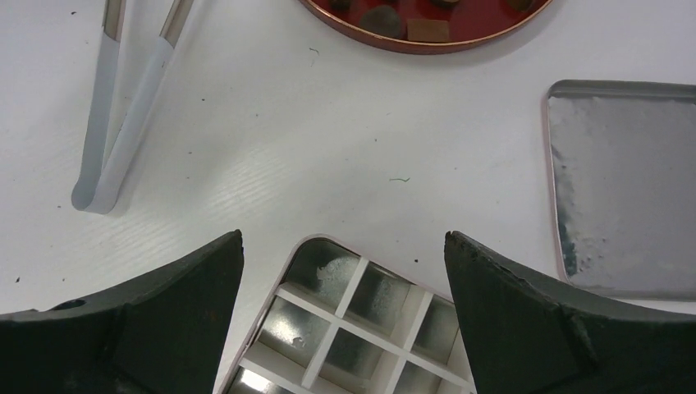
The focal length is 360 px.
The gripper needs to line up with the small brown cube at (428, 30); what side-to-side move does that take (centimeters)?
right by 7.1

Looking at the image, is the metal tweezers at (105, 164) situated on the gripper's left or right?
left

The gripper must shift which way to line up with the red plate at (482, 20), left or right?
right

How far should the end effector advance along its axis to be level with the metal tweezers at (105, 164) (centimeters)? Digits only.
11.4

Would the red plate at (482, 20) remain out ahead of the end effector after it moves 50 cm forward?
no

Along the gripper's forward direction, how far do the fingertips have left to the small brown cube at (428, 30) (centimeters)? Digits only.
21.7

